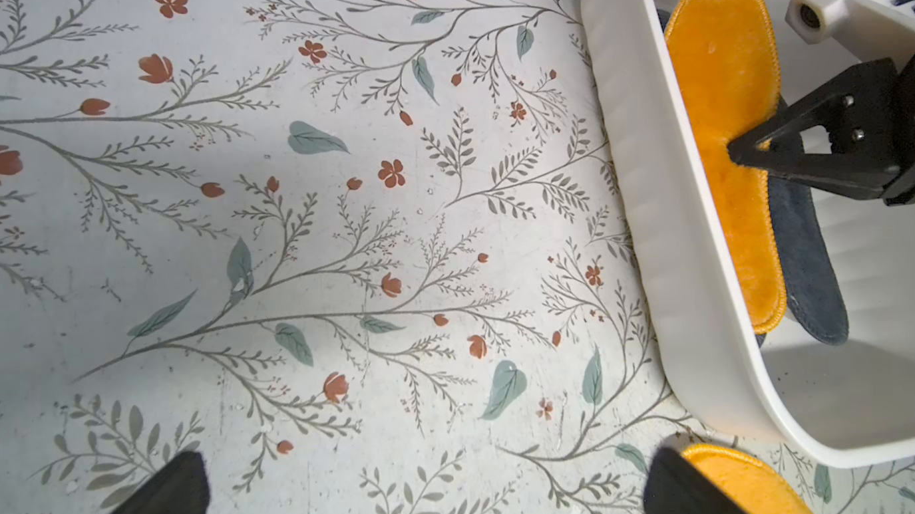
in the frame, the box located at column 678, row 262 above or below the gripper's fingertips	above
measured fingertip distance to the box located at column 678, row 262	0.221 m
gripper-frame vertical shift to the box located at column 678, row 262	down: 0.050 m
